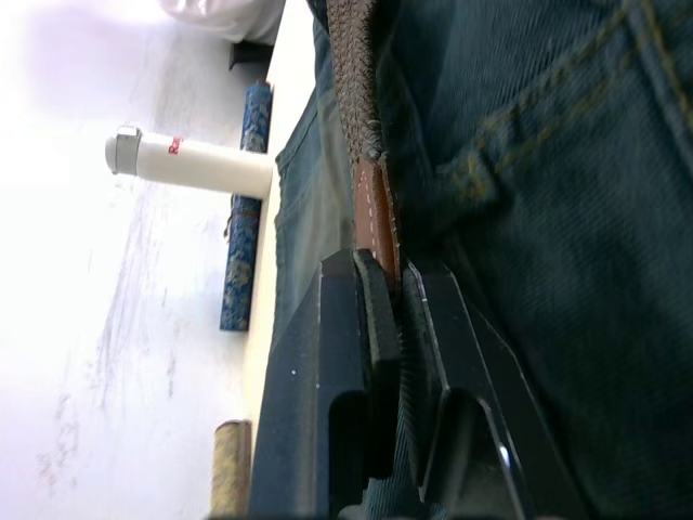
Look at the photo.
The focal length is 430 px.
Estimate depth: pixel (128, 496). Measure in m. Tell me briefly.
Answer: Approximately 0.521 m.
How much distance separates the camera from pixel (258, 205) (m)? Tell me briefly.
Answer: I'd estimate 0.659 m.
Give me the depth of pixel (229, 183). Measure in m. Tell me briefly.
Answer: Somewhere near 0.604 m.
